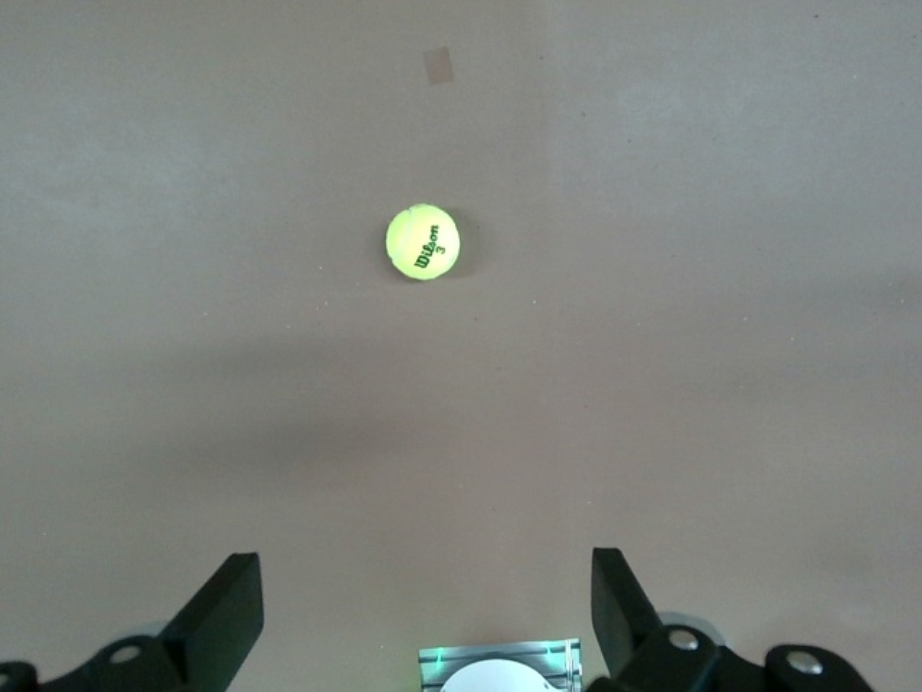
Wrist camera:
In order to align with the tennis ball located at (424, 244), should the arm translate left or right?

left

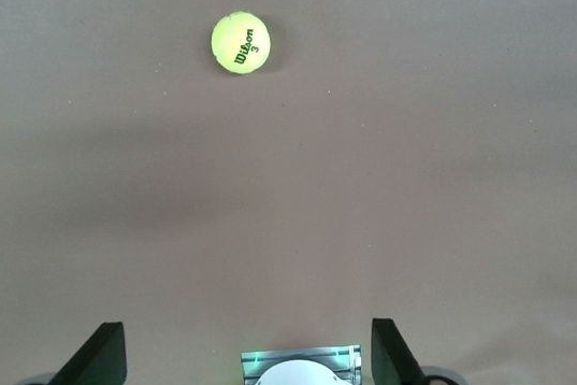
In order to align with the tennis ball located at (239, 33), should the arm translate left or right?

left

